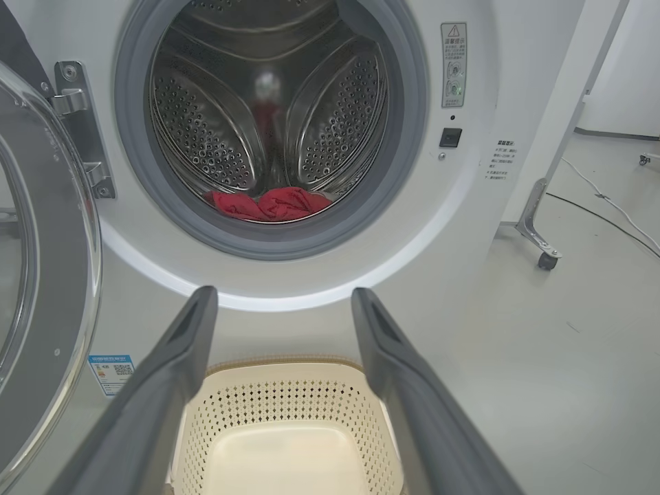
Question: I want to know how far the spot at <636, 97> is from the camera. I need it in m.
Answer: 2.602m

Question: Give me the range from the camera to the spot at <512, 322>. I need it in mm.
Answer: 823mm

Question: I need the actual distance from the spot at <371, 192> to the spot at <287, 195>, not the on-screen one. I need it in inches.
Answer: 5.1in

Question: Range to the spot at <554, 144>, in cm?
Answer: 99.5cm

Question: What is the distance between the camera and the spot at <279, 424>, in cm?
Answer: 51.0cm

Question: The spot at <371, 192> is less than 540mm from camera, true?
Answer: yes

